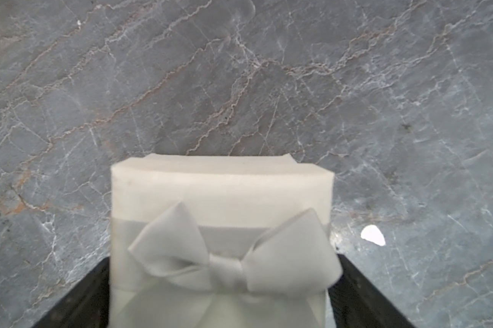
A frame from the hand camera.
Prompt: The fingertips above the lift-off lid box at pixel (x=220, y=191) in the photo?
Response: No.

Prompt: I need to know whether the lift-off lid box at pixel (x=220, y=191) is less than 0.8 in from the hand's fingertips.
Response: No.

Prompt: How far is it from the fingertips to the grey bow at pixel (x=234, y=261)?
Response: 2.2 cm.

